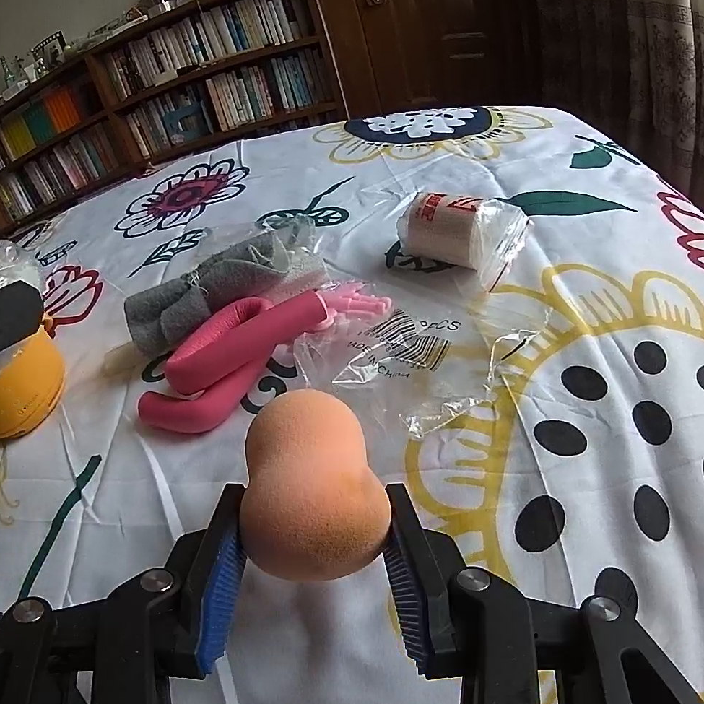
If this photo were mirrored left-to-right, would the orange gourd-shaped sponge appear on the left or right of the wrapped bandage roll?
right

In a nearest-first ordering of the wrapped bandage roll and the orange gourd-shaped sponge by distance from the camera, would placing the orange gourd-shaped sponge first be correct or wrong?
correct

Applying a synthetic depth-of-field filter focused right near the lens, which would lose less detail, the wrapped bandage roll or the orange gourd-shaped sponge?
the orange gourd-shaped sponge

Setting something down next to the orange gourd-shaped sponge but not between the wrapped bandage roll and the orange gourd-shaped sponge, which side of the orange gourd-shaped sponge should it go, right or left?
left

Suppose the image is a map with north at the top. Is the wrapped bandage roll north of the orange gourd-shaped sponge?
yes

